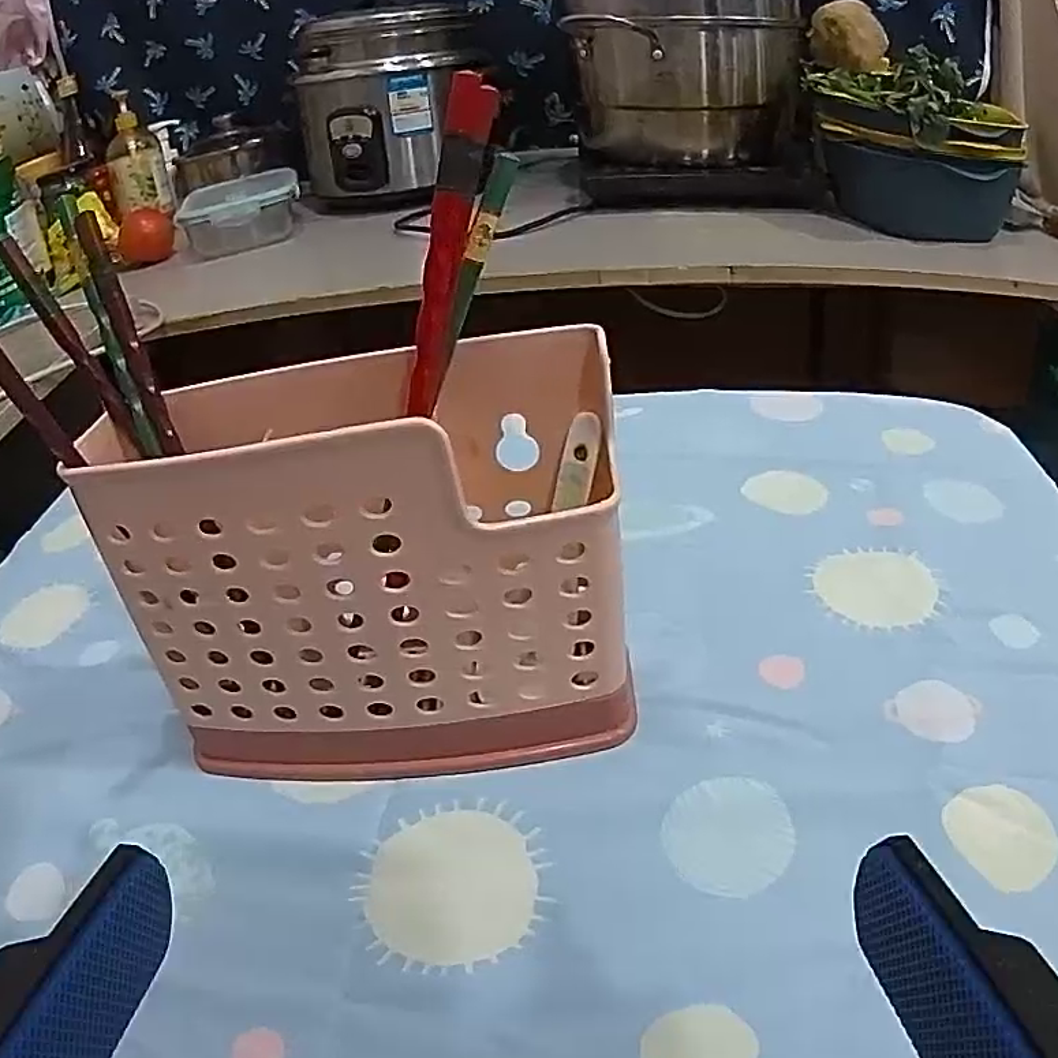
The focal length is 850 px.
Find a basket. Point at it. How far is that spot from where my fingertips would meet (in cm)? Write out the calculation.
Where the fingertips would meet: at (520, 852), depth ~ 12.9 cm
Basket: at (329, 579), depth ~ 27.0 cm
Ahead = object depth - fingertip depth = 27.0 - 12.9 = 14.1 cm
Right of the fingertips ~ -6.1 cm
Down from the fingertips ~ -4.9 cm
Total distance = sqrt(ahead**2 + right**2 + down**2) = sqrt(14.1**2 + (-6.1)**2 + (-4.9)**2) = 16.1 cm
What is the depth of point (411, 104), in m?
0.857
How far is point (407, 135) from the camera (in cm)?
87.8
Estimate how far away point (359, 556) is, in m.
0.265
